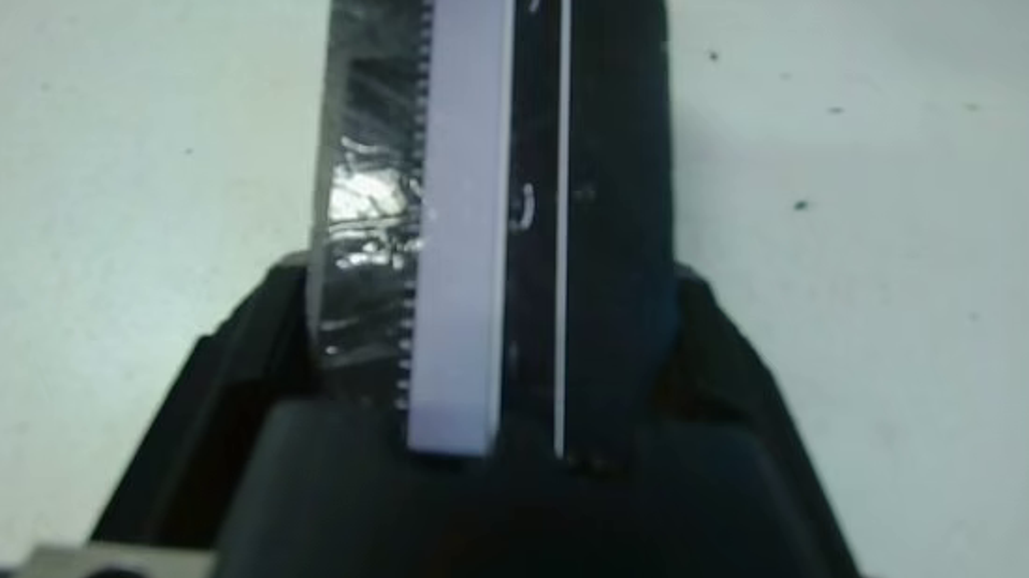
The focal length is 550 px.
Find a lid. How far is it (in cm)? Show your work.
Pixel: (466, 141)
Edge pixels: (423, 196), (505, 199)
Apparent span = sqrt((505 - 423)^2 + (199 - 196)^2) = 82 px
True span: about 1.4 cm
Distance from the camera = focal length * true span / apparent span = 550 * 1.4 / 82 = 9.4 cm
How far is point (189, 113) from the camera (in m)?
0.148
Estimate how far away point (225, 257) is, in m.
0.135
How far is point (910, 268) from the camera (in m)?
0.134
